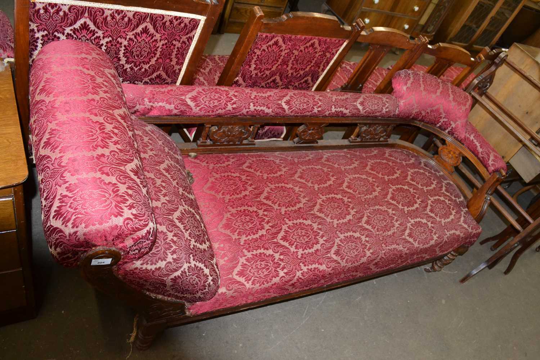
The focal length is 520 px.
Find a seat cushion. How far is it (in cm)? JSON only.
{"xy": [322, 217], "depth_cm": 202.7}
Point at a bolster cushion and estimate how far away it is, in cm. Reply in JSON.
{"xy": [86, 156], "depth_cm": 136.8}
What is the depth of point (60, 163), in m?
1.353
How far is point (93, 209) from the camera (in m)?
1.293
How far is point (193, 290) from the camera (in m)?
1.543
